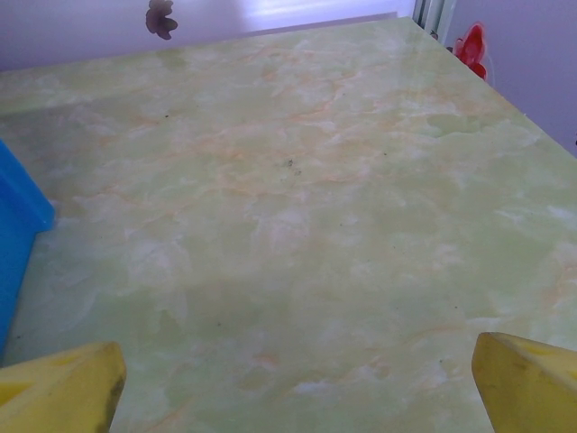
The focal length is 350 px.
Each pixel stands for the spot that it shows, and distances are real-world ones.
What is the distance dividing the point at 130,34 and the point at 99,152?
19.3cm

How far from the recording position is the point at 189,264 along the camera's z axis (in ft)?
0.623

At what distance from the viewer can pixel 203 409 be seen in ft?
0.468

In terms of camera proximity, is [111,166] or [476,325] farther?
[111,166]

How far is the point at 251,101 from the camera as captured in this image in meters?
0.295

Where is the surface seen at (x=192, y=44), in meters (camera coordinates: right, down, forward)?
(-0.111, -0.195, 0.394)

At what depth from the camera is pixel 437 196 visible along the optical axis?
214 mm

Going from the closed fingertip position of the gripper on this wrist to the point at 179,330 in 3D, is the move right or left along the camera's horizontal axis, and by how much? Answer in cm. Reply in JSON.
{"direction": "left", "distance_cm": 5.4}

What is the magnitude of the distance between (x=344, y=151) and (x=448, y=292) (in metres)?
0.119

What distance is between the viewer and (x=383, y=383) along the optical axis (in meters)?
0.146

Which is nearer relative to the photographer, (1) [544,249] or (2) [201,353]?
(2) [201,353]

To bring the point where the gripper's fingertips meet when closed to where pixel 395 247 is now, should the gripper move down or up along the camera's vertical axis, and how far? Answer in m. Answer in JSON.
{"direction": "up", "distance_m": 0.020}

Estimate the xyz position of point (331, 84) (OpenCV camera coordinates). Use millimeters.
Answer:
(35, -116, 307)

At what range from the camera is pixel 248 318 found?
0.168 meters

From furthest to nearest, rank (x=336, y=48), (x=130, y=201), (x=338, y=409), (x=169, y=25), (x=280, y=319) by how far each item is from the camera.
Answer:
(x=169, y=25) > (x=336, y=48) > (x=130, y=201) > (x=280, y=319) > (x=338, y=409)

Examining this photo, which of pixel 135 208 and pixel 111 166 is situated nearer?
pixel 135 208

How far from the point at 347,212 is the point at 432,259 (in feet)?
0.177

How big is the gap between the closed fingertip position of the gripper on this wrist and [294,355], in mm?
68

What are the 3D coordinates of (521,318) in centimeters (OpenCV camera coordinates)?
(10.7, 4.7, 16.2)

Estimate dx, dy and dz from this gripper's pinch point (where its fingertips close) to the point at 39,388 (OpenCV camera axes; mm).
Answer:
(-50, -3, -26)

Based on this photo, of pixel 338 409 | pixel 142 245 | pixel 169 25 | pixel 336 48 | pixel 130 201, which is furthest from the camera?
pixel 169 25

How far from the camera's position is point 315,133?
0.858ft

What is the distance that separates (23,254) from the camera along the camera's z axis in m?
0.191

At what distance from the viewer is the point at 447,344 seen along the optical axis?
0.511ft

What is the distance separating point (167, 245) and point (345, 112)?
0.170 m

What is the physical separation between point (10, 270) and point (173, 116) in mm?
161

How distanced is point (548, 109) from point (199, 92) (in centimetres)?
31.6
